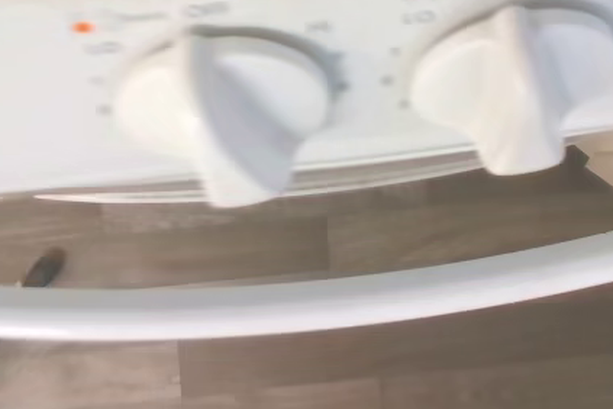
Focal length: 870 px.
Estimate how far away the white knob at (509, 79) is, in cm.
21.2
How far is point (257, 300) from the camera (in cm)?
29.3
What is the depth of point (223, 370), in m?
1.072
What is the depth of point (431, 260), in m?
1.093
